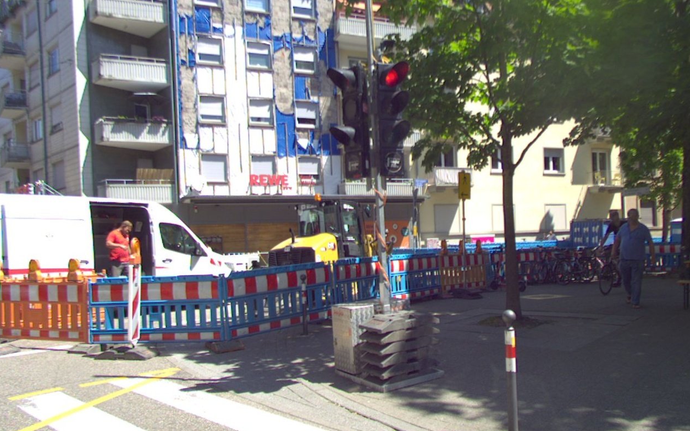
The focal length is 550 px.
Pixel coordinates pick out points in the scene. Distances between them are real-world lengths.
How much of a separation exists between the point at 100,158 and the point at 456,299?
19.7m

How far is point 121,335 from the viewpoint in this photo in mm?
9892

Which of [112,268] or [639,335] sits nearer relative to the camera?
[639,335]

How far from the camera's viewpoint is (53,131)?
28.0 metres

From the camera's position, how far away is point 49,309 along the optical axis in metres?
9.64

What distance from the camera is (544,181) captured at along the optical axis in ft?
110

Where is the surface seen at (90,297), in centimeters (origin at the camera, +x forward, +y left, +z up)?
(806, 372, -117)

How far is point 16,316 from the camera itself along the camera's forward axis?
1028 cm

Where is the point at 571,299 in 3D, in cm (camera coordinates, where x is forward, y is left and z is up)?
(1162, -489, -176)

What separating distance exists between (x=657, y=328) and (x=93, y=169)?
24.3 meters

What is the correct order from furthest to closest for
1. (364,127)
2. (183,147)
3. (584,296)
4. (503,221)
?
(503,221), (183,147), (584,296), (364,127)

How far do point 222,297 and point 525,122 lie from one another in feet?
16.9

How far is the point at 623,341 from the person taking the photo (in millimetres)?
6826

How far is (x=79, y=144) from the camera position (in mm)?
25702

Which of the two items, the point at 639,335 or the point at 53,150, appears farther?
the point at 53,150

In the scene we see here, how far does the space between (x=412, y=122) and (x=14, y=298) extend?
284 inches

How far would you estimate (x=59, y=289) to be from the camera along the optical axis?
336 inches

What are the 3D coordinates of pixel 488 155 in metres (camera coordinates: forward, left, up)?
(8.51, -2.22, 0.89)

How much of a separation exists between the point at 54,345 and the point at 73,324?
104 cm

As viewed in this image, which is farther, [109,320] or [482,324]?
[109,320]

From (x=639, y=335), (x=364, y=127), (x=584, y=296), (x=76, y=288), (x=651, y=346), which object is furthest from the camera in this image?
(x=584, y=296)

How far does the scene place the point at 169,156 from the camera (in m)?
26.9

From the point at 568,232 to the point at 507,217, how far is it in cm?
467
